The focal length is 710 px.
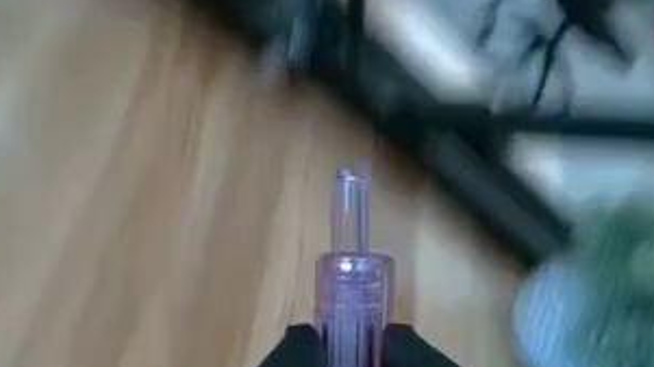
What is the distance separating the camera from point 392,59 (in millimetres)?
398

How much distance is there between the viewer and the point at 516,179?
468 mm

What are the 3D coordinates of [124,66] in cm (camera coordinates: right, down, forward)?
(-8.3, -4.8, 29.1)

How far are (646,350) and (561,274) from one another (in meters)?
0.07

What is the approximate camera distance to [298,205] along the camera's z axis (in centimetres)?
33.1

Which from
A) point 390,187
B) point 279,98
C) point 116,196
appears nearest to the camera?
point 116,196

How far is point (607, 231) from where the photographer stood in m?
0.37

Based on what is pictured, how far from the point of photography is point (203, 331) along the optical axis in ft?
0.84

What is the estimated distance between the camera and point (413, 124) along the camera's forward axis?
408 millimetres

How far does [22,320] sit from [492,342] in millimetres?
273

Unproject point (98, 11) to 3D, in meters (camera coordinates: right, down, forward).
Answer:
(-0.095, -0.071, 0.295)

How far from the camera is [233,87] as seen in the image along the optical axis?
0.34m

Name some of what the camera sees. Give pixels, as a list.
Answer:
- pale purple see-through pen (348, 287)

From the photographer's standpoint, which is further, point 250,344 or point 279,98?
point 279,98

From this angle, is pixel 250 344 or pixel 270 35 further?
pixel 270 35

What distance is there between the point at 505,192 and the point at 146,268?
270 mm

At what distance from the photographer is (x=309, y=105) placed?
37.5 cm

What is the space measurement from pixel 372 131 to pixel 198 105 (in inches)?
5.04
